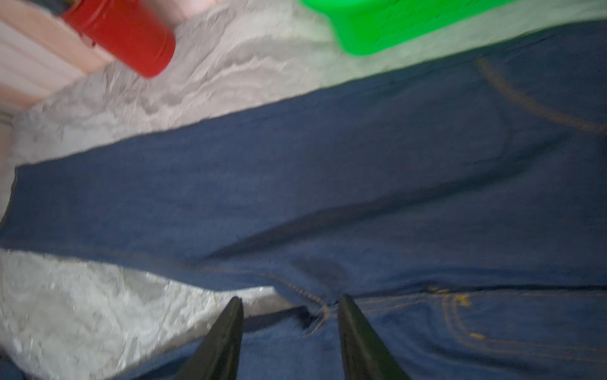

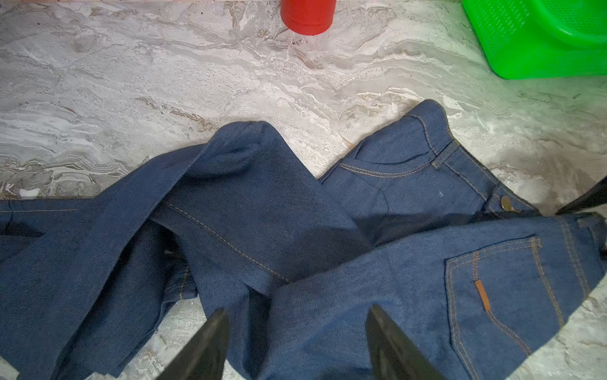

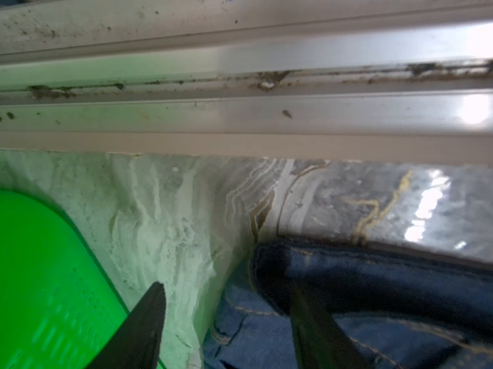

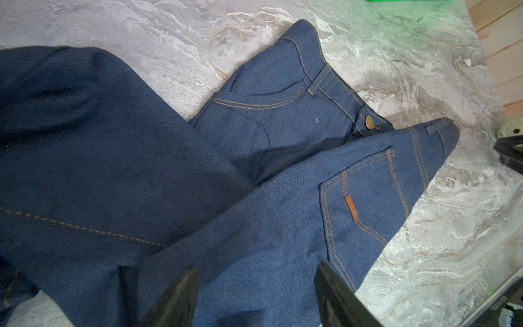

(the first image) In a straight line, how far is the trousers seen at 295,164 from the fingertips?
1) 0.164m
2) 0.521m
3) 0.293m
1
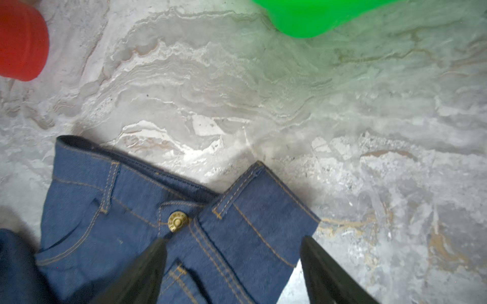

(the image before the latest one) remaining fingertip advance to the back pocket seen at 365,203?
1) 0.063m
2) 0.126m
2
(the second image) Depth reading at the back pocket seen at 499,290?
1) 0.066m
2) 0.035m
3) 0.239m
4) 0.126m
3
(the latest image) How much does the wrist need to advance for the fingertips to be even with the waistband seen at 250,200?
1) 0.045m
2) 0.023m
1
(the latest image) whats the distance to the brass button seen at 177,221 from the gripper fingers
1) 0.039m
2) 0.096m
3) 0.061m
2
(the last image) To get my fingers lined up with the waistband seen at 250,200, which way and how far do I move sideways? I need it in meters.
Right 0.017m.
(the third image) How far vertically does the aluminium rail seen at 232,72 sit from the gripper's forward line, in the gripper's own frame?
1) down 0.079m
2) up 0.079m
2
